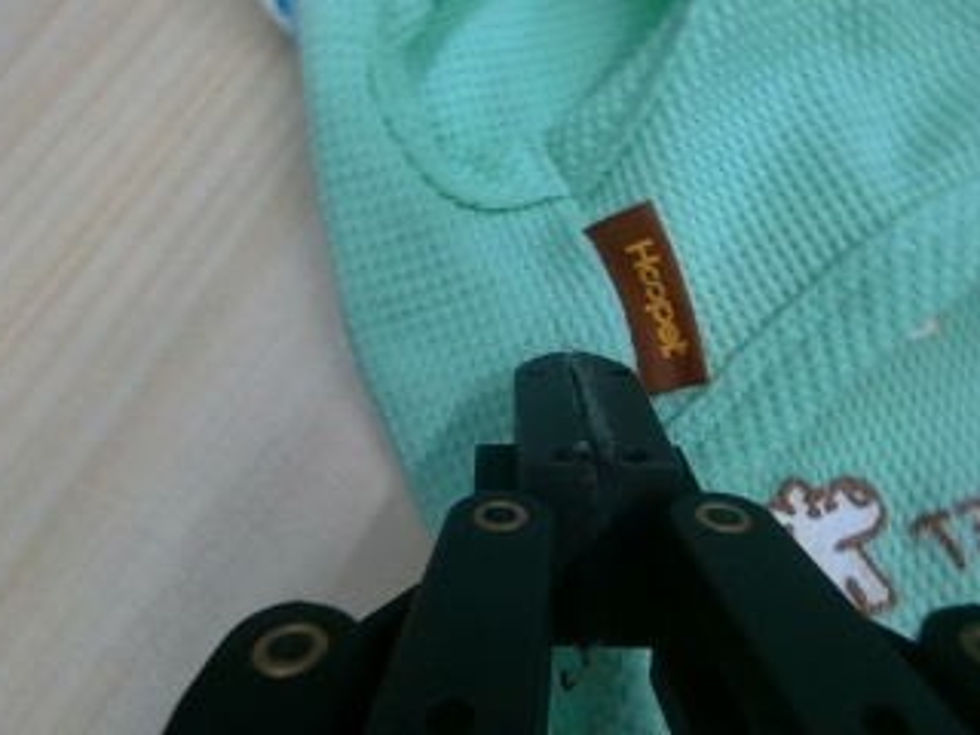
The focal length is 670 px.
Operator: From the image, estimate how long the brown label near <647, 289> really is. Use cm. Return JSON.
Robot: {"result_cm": 2.8}
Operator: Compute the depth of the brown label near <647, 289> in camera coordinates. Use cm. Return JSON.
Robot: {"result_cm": 10.1}
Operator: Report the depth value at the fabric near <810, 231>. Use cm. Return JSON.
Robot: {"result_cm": 9.9}
